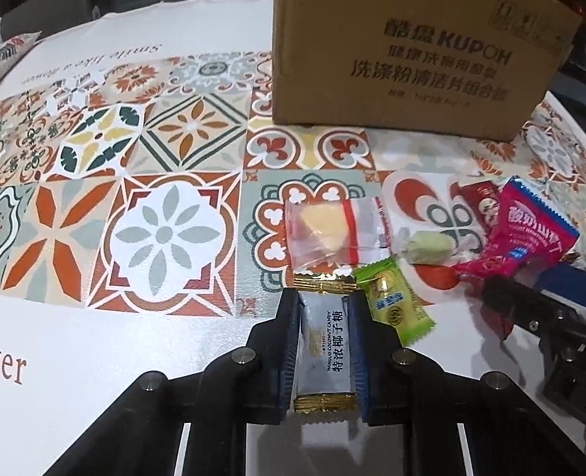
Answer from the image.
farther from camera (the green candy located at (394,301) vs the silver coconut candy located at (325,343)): The green candy.
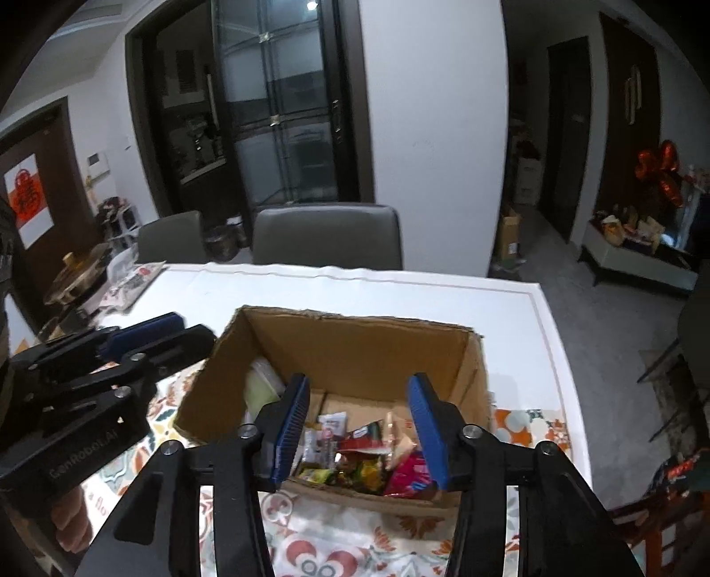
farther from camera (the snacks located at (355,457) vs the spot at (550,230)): The spot at (550,230).
